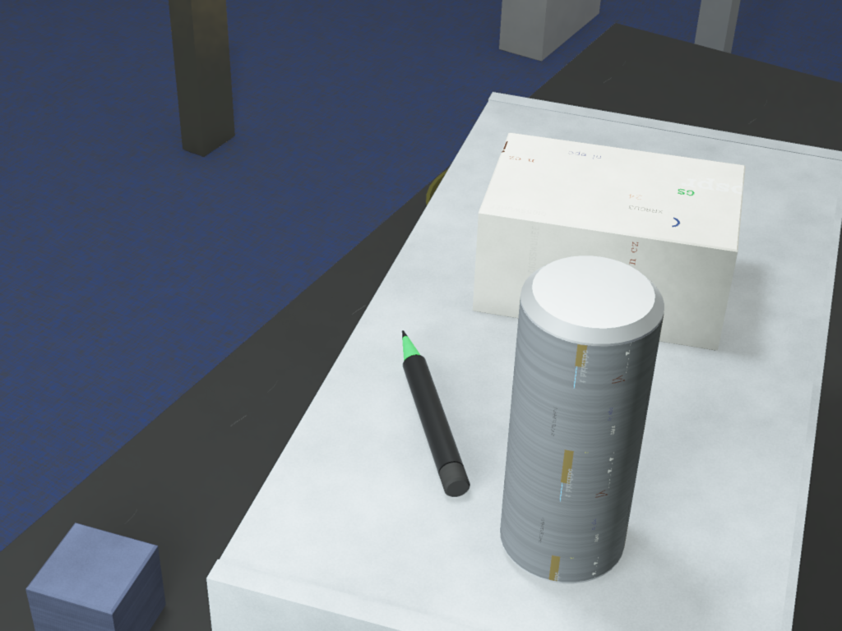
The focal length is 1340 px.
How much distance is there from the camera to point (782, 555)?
57.2cm

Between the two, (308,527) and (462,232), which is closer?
(308,527)

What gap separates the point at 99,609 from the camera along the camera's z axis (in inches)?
29.63

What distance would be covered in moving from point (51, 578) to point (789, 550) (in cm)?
42.1

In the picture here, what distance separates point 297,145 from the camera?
314.0 cm

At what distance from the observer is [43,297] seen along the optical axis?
104.24 inches

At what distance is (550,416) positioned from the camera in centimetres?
50.0

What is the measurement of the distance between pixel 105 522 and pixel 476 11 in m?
3.058

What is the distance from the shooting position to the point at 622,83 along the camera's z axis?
54.74 inches

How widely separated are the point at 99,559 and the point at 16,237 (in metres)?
2.155

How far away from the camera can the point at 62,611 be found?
0.765 metres

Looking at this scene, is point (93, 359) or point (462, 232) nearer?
point (462, 232)

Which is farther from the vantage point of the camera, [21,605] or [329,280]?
[329,280]

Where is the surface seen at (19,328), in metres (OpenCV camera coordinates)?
(-0.769, 0.024, 2.567)

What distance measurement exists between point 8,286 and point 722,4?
166.8 centimetres

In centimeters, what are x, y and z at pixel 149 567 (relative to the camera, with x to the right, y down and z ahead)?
(-15.9, 14.8, 78.7)

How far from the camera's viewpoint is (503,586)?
554 mm
